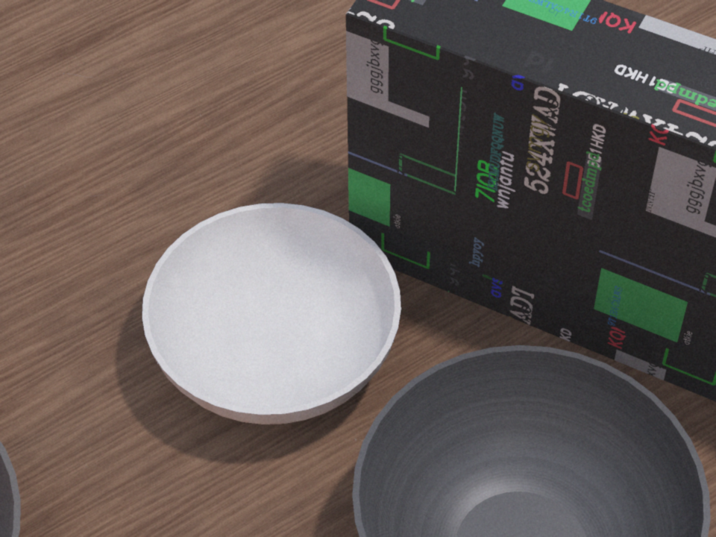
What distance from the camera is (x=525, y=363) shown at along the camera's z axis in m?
0.829

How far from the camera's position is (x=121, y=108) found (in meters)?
0.998

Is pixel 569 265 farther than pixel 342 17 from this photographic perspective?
No

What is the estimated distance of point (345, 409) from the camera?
34.44 inches

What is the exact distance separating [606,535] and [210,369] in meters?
0.219

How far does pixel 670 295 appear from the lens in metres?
0.828

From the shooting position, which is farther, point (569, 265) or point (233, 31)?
point (233, 31)

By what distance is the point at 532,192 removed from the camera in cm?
81.9

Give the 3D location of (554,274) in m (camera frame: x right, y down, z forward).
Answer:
(0.099, 0.003, 0.860)

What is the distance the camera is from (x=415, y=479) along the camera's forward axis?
0.828 m

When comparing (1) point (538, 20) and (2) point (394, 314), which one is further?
(2) point (394, 314)

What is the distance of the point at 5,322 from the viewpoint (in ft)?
2.979

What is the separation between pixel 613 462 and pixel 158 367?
0.788 feet

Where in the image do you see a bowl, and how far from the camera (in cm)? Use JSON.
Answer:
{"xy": [271, 312], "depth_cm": 90.6}

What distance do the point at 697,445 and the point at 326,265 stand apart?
215 millimetres

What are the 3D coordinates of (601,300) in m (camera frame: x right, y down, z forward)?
(0.123, 0.016, 0.858)

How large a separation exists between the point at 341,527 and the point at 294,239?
16.4 centimetres

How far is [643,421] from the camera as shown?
81.7 cm
